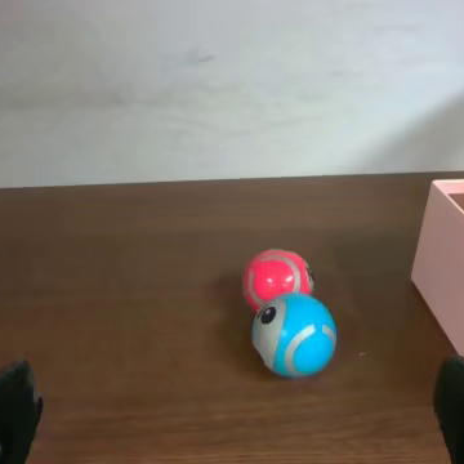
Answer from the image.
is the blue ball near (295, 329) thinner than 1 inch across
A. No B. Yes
A
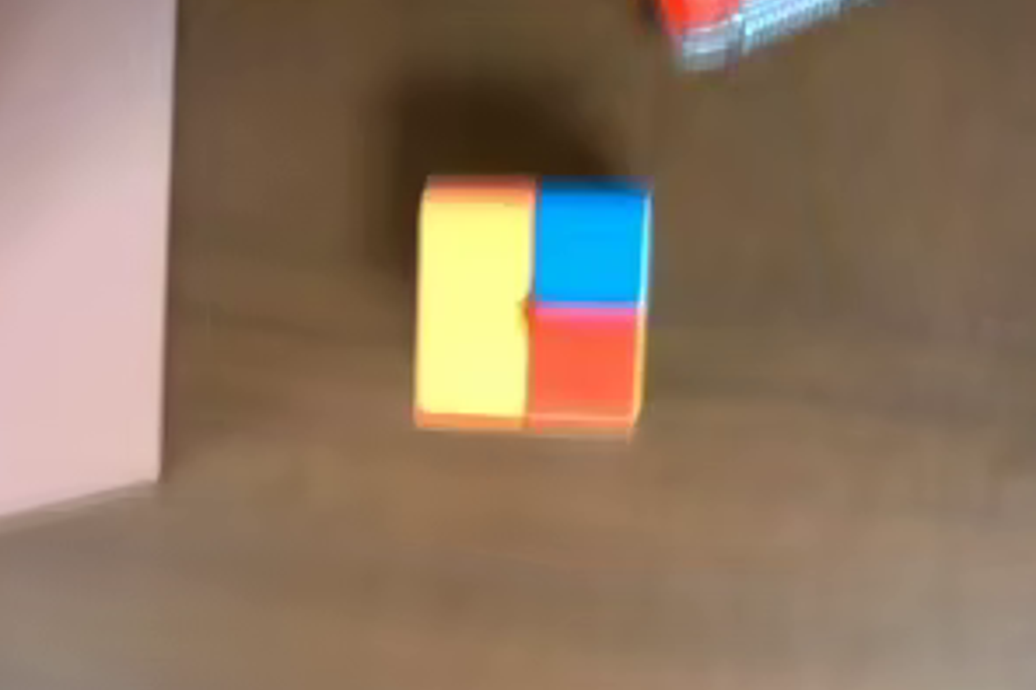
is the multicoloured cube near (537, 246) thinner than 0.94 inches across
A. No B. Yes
A
